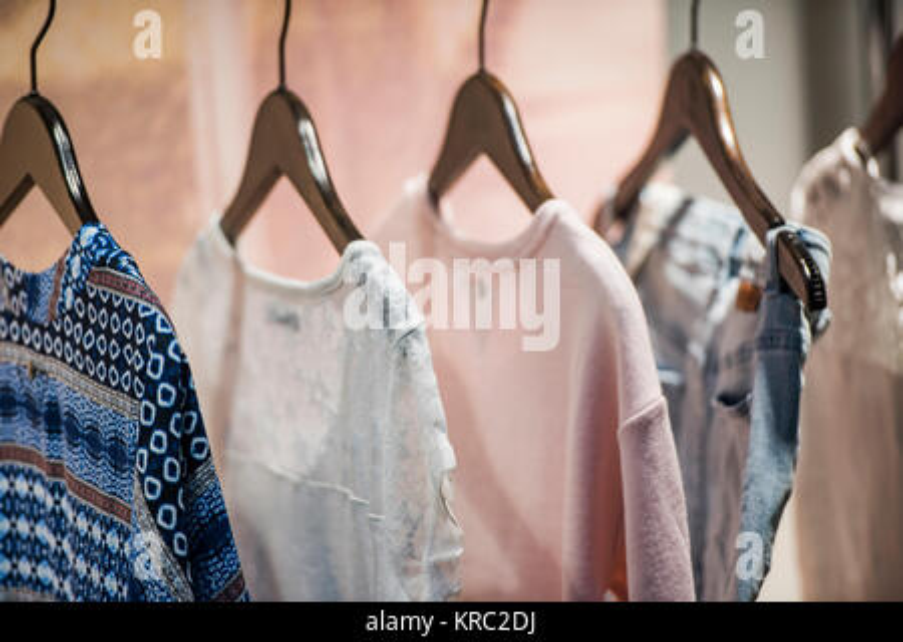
Depth of the pink sweater from the viewer in cm?
112 centimetres
